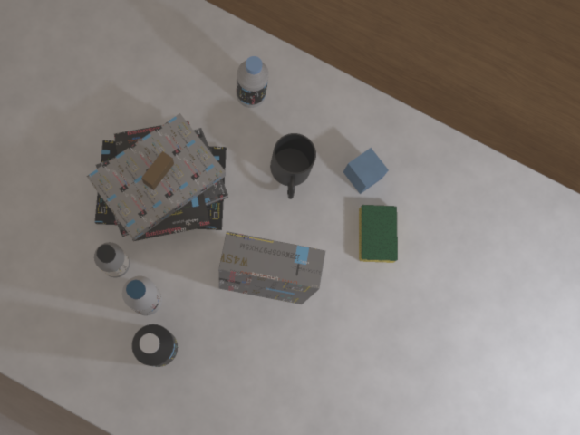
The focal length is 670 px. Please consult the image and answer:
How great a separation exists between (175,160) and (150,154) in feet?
0.15

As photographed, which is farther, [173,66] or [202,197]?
[173,66]

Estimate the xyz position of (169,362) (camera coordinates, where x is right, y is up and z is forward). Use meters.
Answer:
(-0.210, -0.253, 1.158)

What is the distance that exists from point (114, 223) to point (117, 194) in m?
0.07

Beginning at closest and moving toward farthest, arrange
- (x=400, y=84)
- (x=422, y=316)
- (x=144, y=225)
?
(x=144, y=225) < (x=422, y=316) < (x=400, y=84)

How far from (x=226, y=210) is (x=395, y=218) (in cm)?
32.0

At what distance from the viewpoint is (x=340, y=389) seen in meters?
1.20

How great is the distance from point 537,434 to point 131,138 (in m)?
0.92

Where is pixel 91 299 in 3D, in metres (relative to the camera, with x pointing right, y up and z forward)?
(-0.361, -0.149, 1.194)

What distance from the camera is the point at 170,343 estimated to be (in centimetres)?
107.2

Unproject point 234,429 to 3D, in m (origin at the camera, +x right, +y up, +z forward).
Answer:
(-0.098, -0.372, 1.168)

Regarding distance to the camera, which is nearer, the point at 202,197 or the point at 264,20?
the point at 202,197

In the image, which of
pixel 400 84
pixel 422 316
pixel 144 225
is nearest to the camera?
pixel 144 225

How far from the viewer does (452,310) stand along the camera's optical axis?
125.7 cm

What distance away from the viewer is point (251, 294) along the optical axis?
1212mm

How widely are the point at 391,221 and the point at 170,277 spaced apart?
0.42 m

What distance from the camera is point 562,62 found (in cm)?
211.5

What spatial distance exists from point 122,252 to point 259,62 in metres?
0.42

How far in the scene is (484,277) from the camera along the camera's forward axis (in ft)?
4.19

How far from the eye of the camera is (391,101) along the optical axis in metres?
1.34

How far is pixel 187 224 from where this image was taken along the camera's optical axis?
3.940 feet

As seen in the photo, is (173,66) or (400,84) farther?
(400,84)

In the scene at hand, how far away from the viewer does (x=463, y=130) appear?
202.8cm
